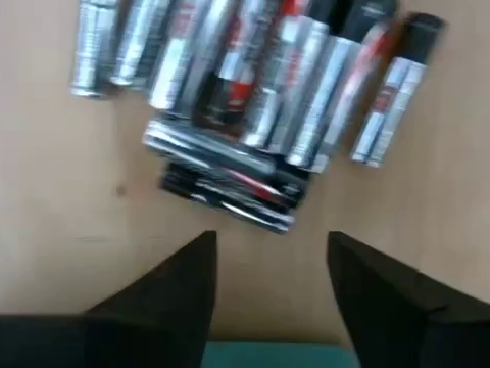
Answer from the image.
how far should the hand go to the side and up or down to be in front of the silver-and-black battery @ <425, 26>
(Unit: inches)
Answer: 1.4 inches right, 2.6 inches up.
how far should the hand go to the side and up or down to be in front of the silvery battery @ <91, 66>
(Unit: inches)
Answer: 2.1 inches left, 2.2 inches up.
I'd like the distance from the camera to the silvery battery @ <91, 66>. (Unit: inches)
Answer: ~3.6 inches.
